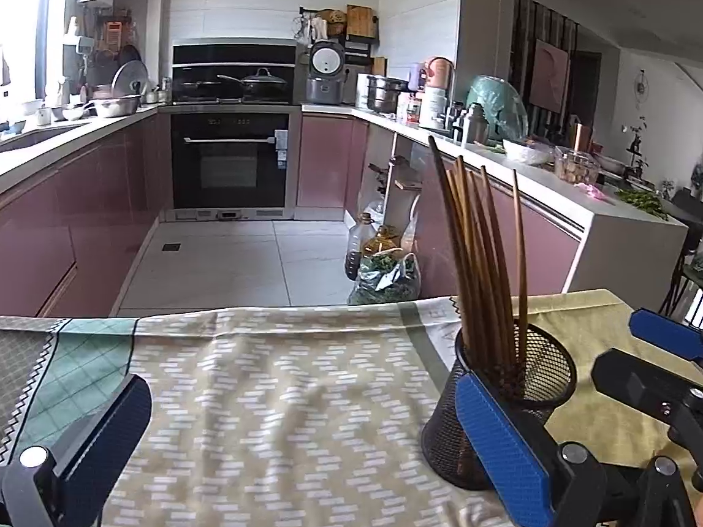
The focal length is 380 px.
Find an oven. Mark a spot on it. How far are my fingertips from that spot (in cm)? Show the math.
Where the fingertips would meet: pixel (301, 366), depth ≈ 13.1 cm
Oven: pixel (235, 159), depth ≈ 234.5 cm
Forward = object depth - fingertip depth = 234.5 - 13.1 = 221.4 cm
Right of the fingertips ≈ -43.4 cm
Down from the fingertips ≈ -73.9 cm
Total distance = sqrt(forward^2 + right^2 + down^2) = sqrt(221.4^2 + (-43.4)^2 + (-73.9)^2) = 237.4 cm
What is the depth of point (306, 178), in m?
2.48
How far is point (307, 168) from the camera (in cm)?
244.5
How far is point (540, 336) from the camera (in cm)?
23.2
